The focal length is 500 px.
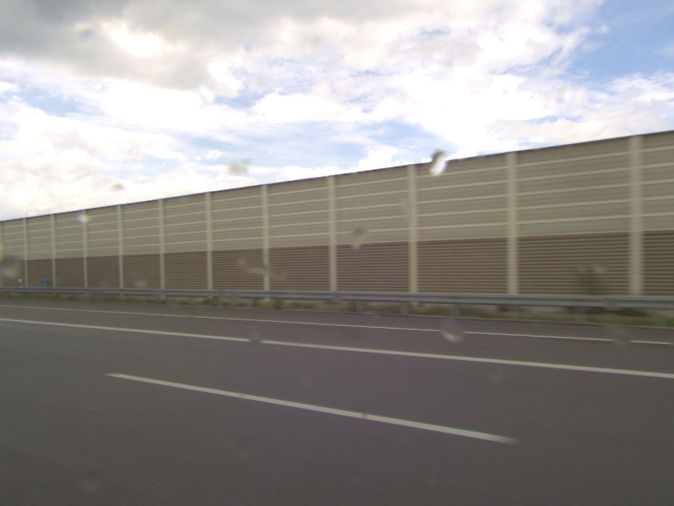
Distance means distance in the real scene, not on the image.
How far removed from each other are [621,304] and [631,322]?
141cm

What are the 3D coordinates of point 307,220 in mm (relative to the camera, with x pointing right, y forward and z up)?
(-1380, 23666, 1462)

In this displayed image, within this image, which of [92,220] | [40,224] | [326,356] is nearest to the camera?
[326,356]

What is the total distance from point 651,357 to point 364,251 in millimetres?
14017

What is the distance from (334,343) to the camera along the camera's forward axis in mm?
10618

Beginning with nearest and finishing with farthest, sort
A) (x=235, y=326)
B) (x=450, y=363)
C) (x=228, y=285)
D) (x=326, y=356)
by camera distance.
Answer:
(x=450, y=363) < (x=326, y=356) < (x=235, y=326) < (x=228, y=285)

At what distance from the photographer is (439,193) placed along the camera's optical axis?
1989 centimetres

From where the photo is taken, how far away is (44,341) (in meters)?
11.5

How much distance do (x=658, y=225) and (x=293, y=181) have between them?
15145 mm

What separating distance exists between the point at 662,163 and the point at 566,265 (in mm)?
4208

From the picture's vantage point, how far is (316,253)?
75.8ft

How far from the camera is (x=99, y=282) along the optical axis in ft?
109

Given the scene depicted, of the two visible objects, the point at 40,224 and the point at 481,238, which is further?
the point at 40,224

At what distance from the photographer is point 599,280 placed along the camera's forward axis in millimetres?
16412

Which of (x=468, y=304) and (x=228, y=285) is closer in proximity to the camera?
(x=468, y=304)

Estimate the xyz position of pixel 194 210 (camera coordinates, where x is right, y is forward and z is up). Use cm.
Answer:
(-784, 2815, 223)

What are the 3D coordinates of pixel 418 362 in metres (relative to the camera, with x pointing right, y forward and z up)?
(1.39, 8.31, -1.77)

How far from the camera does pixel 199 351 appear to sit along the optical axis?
9.80 meters

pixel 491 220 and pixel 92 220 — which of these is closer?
pixel 491 220

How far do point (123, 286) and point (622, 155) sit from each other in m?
27.9

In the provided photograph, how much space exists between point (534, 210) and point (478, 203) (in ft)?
6.95

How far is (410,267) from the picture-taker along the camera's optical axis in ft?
67.0

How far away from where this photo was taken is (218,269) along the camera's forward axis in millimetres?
26825
